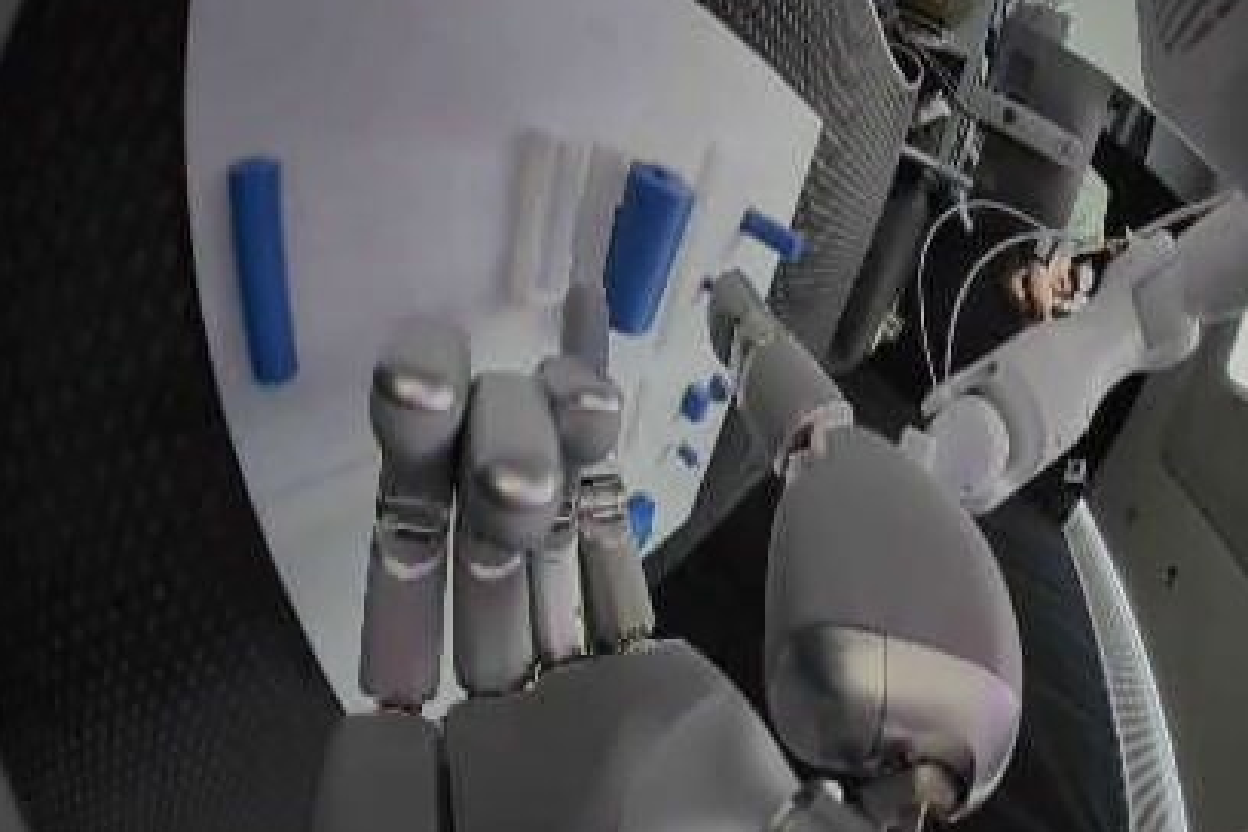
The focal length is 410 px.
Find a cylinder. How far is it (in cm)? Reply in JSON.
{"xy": [643, 240], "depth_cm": 16.5}
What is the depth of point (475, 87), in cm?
11.1
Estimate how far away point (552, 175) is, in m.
0.150
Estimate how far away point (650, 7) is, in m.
0.142
